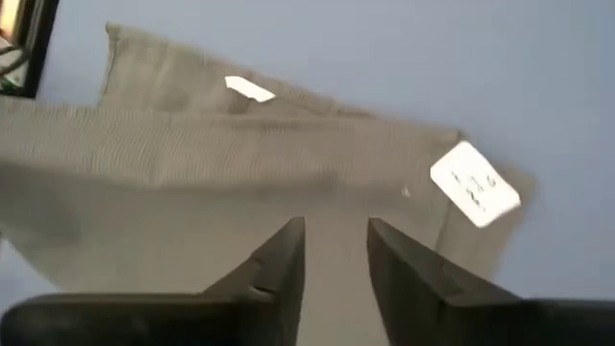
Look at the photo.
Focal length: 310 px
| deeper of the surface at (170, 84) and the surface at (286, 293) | surface at (170, 84) |
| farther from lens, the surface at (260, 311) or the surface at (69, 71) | surface at (69, 71) |
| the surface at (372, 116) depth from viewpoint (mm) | 241 |
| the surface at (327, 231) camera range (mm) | 255 |
